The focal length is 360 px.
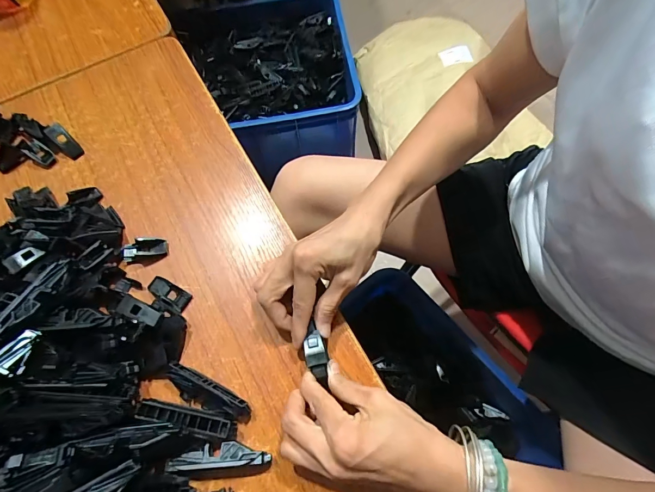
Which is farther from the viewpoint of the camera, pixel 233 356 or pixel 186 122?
pixel 186 122

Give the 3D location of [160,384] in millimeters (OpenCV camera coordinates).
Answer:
(-145, 120, 310)

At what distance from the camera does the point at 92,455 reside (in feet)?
0.82

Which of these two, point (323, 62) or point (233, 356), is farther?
point (323, 62)

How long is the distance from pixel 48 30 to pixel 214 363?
494 mm

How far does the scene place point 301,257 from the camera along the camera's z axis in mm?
276

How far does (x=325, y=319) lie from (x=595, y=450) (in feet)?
1.07

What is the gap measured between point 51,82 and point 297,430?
1.598 feet

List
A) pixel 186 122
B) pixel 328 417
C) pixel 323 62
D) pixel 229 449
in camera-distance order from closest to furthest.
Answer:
pixel 328 417
pixel 229 449
pixel 186 122
pixel 323 62

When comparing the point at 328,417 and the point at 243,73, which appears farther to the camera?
the point at 243,73

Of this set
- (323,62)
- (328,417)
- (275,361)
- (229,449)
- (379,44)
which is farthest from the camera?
(379,44)

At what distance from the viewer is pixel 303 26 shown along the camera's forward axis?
92.8cm

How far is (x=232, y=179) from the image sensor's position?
38.0cm

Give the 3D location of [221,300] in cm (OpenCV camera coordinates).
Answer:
(-9.9, 5.1, 33.3)

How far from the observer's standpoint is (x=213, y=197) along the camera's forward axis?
37.4 centimetres

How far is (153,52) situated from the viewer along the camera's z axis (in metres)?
0.45

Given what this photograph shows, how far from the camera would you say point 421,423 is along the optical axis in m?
0.25

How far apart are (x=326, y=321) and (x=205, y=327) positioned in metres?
0.11

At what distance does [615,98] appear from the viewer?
20.3cm

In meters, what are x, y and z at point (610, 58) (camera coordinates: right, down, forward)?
(0.164, -0.109, 0.208)

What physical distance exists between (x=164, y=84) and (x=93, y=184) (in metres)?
0.15

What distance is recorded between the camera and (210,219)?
1.200ft

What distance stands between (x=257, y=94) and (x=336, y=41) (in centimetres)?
24.3
